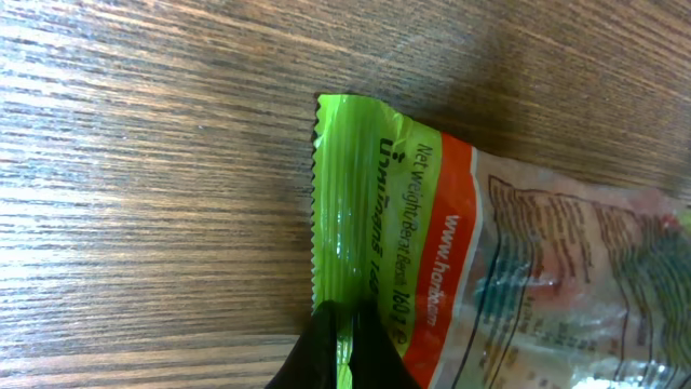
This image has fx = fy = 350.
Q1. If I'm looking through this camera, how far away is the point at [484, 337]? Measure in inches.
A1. 3.7in.

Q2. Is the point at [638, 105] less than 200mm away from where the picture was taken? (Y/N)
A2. Y.

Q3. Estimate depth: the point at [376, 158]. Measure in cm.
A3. 7.7cm.

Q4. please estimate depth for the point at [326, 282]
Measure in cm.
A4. 8.4cm.

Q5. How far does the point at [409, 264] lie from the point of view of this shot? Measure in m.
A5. 0.084m.

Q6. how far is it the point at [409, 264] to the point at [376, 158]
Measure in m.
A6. 0.027m.

